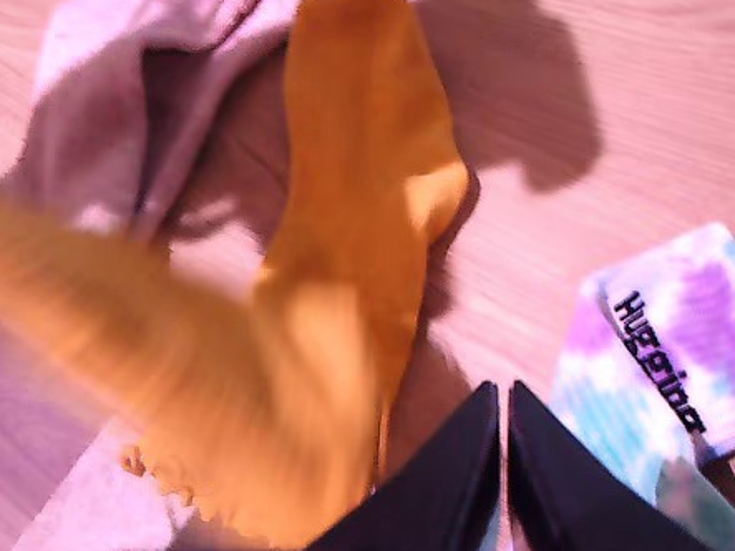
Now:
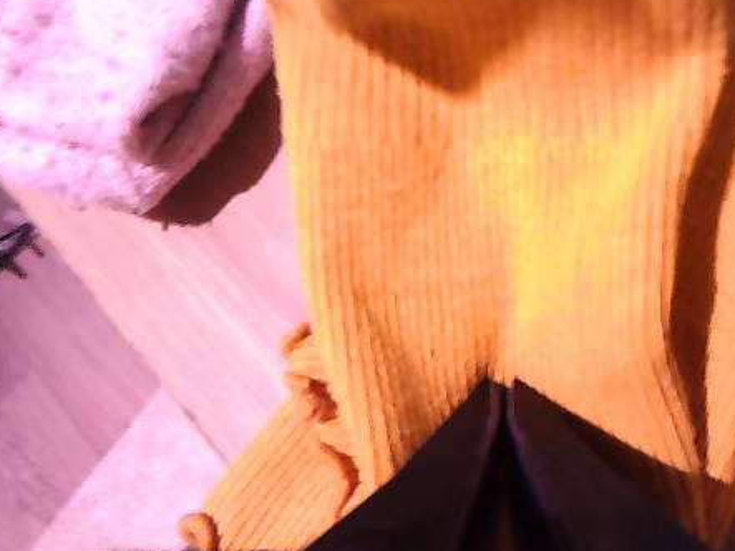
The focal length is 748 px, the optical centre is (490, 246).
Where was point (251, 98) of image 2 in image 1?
[146, 244]
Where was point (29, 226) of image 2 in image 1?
out of view
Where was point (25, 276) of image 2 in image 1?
out of view
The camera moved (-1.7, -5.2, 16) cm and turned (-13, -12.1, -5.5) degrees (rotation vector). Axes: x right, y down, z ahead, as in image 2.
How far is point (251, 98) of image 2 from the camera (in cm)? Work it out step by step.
In image 1: (146, 244)
Lens distortion: small
Without the rotation = (146, 244) rotated by (13, 12.1, 5.5) degrees = (326, 52)
Shift in x = 326 − 251 = 75 px
Pixels from centre = 326 − 490 = -164 px
Depth = (focal length × move right − pixels from centre × move ahead) ÷ shift = (748 × (-1.7) − (-164) × 16) ÷ 75 = (-1271.6 − (-2624)) ÷ 75 = 1352.4 ÷ 75 = 18.0 cm
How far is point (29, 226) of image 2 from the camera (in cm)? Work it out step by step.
In image 1: out of view, so can't triangulate
Estimated depth ≈ 122.9 cm
